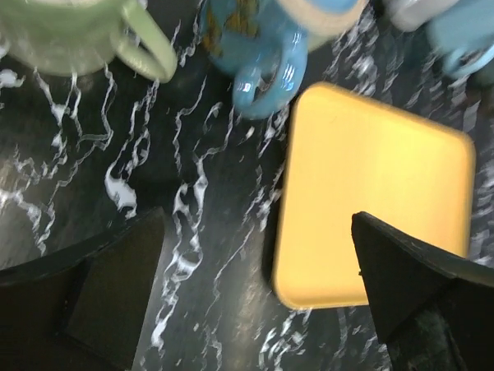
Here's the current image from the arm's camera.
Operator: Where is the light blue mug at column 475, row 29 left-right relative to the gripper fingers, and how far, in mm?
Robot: Close to 261 millimeters right.
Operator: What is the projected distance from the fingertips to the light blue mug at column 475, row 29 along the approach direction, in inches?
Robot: Looks like 12.3 inches.
